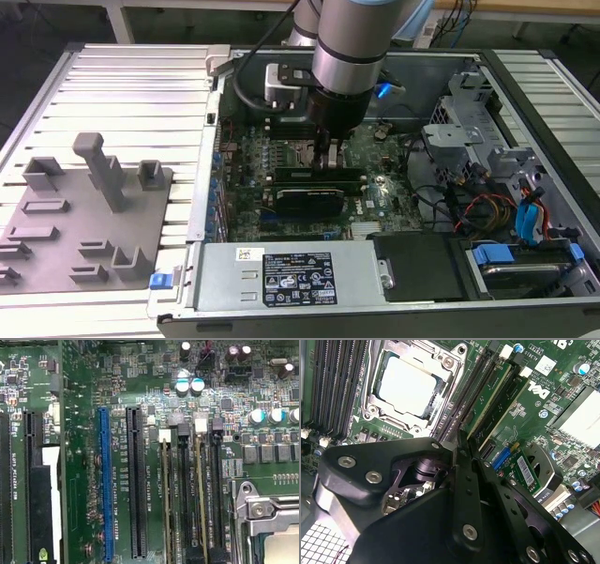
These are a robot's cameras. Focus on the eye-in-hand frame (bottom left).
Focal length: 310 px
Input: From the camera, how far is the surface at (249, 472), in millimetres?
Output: about 190 millimetres
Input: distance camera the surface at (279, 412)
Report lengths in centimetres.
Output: about 18.2 centimetres
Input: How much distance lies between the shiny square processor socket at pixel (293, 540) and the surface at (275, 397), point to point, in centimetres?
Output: about 8.9 centimetres
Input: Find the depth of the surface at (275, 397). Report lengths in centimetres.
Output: about 18.9 centimetres
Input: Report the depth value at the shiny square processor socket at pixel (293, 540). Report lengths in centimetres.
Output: about 18.0 centimetres
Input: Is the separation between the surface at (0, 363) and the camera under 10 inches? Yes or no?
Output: yes
